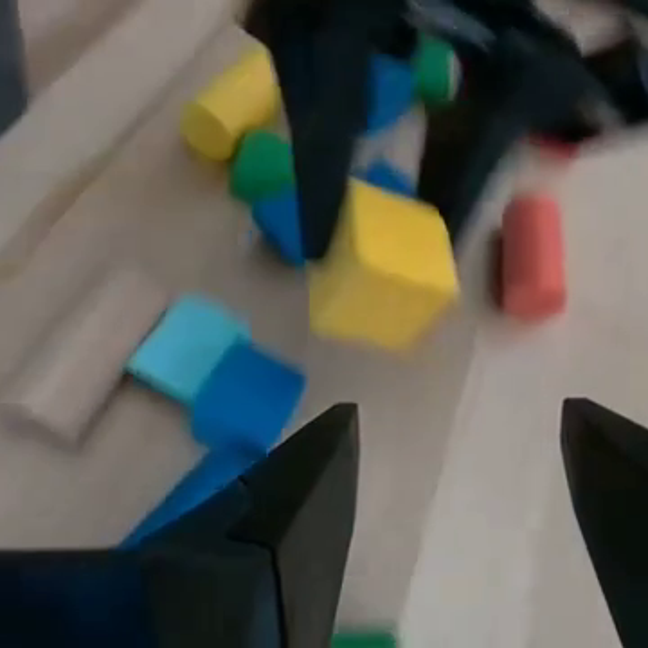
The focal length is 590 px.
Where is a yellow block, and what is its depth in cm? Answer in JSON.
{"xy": [382, 281], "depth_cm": 14.5}
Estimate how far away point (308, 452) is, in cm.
8.3
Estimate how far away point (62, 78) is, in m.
0.281
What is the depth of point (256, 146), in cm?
26.6
